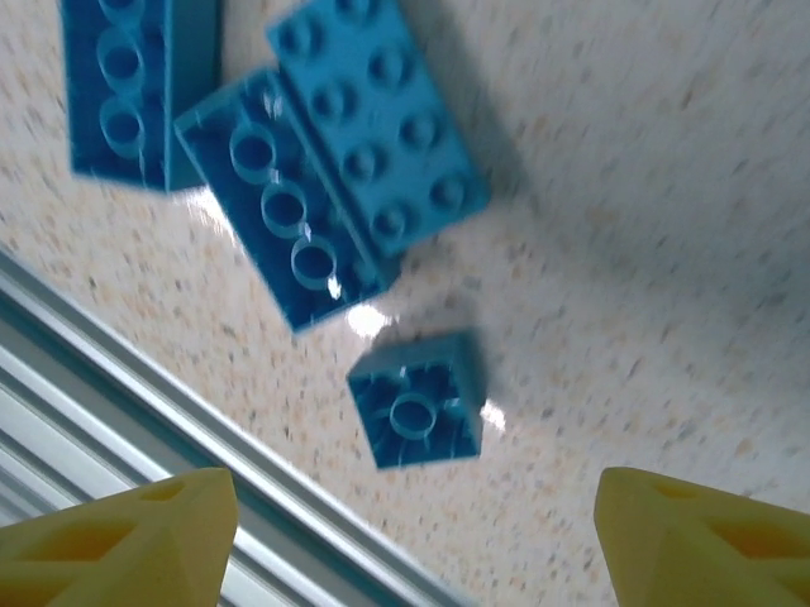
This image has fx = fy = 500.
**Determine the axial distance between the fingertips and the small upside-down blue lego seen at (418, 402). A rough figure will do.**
2 inches.

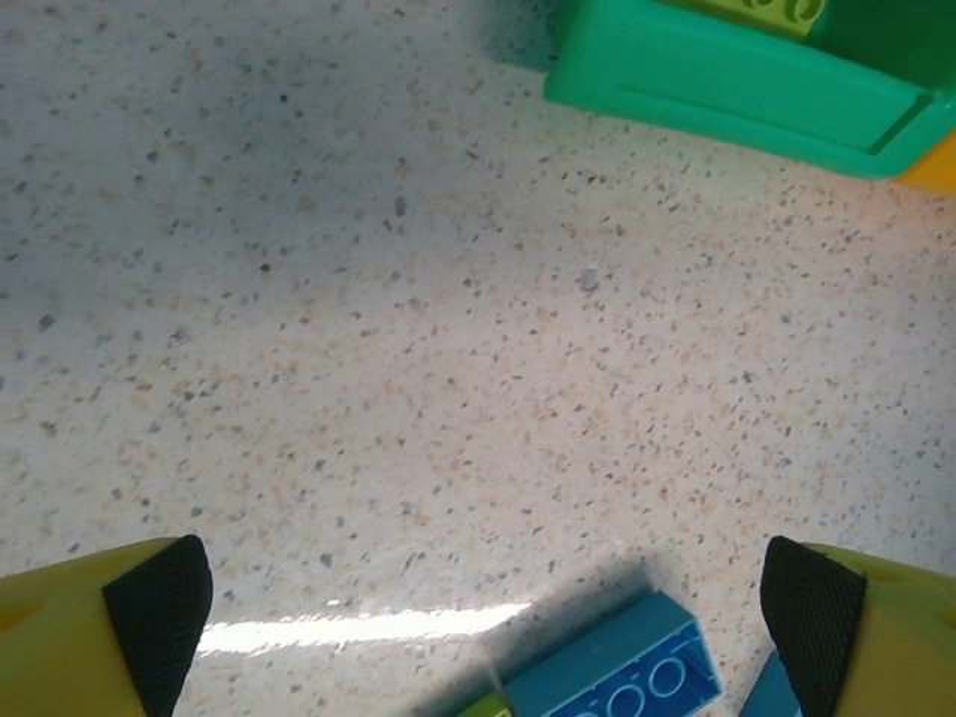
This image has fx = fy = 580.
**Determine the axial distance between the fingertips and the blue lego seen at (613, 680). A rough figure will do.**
2 inches.

